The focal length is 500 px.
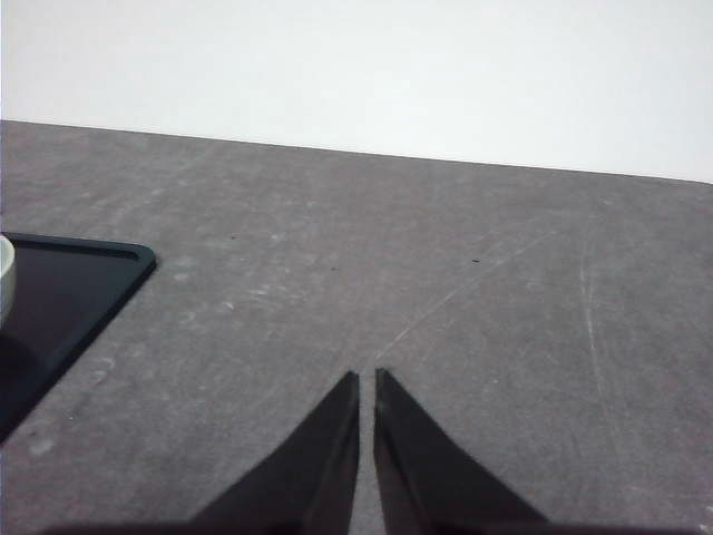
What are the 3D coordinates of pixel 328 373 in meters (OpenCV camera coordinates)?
(-0.024, 0.068, 0.319)

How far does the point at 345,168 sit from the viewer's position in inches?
25.49

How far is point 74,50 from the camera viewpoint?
0.675 metres

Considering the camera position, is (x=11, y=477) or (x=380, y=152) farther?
(x=380, y=152)

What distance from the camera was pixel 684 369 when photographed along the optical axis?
0.345m

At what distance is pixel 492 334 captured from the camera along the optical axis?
0.365 m

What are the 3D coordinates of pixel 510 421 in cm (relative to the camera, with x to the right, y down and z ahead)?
(8.4, 9.0, 29.4)

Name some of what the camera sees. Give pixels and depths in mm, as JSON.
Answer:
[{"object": "tray", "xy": [67, 290], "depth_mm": 371}, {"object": "grey table", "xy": [446, 279], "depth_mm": 429}]

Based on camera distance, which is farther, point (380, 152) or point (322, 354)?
point (380, 152)

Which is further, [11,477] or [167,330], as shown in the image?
[167,330]

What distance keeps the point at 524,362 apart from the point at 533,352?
0.045 feet

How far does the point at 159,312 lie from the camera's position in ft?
1.185

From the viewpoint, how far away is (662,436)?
291 mm

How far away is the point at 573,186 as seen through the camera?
25.39 inches

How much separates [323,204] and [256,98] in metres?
0.236

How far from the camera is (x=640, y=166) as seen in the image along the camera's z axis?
690mm

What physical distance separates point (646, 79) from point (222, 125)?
56.1cm
